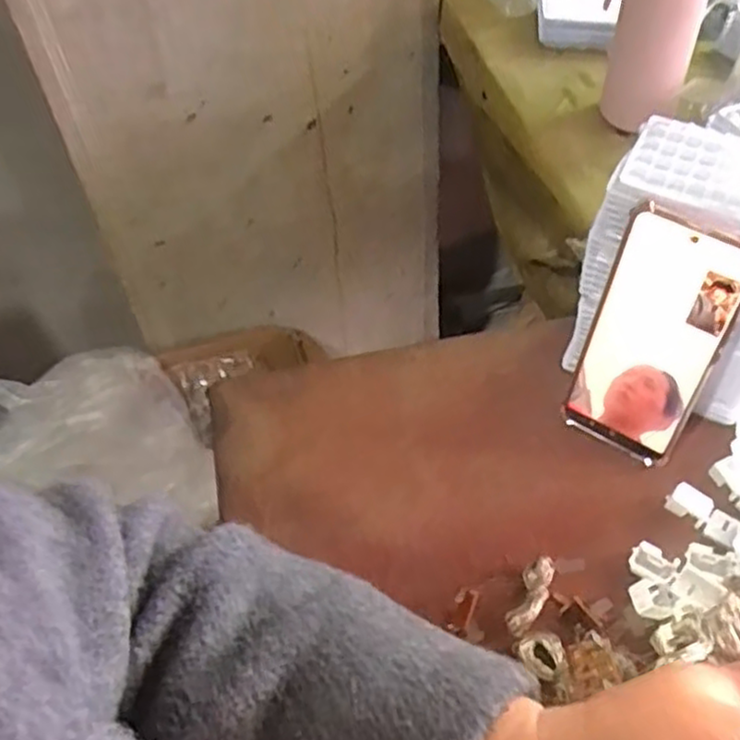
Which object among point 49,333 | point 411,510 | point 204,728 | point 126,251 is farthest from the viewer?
point 49,333

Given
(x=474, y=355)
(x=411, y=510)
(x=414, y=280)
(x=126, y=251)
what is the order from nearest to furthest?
(x=411, y=510) → (x=474, y=355) → (x=126, y=251) → (x=414, y=280)

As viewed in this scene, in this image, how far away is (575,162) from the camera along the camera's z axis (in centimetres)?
66.2

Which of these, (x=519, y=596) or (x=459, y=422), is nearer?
(x=519, y=596)

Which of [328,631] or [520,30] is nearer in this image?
[328,631]

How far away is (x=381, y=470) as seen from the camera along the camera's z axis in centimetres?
48.1

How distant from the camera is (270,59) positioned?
90.5 cm

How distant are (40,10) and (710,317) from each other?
0.749 meters

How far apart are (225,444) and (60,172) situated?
2.761 ft

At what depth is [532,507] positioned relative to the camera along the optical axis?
46.6 cm

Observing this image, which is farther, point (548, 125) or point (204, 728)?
point (548, 125)

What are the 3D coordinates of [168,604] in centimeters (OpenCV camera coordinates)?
(-7.2, 8.5, 27.5)

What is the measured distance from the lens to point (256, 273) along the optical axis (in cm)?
111.2

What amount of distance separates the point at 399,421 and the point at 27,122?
2.861 ft

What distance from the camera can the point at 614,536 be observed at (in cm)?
44.4

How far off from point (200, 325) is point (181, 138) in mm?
339

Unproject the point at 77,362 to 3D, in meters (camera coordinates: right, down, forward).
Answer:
(-0.388, -0.010, 1.033)

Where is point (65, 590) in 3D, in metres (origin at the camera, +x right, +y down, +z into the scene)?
(-0.102, 0.075, 0.261)

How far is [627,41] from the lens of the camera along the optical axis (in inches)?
24.83

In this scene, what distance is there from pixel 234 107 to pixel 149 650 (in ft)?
2.532

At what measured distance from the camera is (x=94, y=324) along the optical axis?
143.0 cm

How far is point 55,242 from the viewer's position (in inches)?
51.06

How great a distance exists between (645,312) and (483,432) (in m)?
0.138
